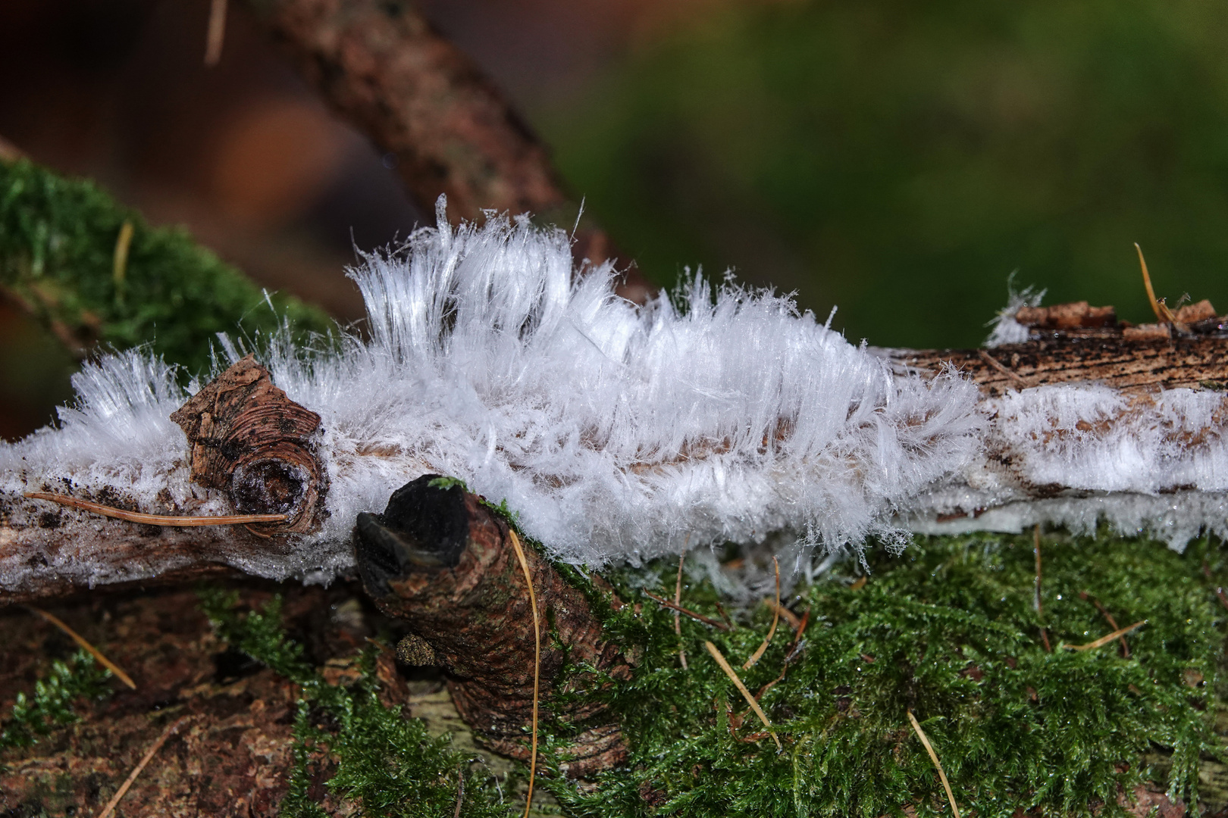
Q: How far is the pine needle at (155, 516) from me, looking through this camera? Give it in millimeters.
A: approx. 130 mm
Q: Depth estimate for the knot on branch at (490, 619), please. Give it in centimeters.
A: approx. 12.0 cm
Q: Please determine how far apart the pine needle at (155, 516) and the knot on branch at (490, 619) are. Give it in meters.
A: approx. 0.044 m
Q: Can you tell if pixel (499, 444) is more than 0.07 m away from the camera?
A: yes
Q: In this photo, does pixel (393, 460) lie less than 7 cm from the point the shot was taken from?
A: no
